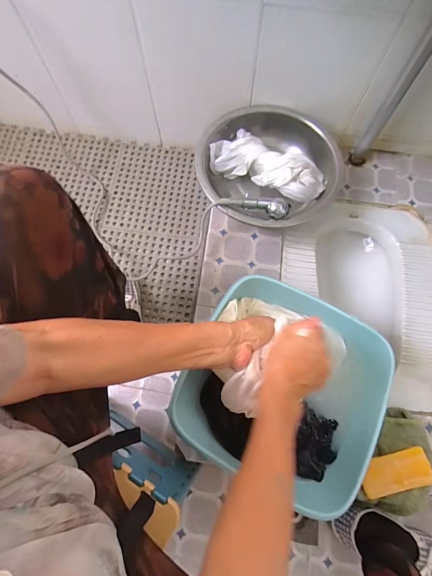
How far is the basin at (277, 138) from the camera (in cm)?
67.7
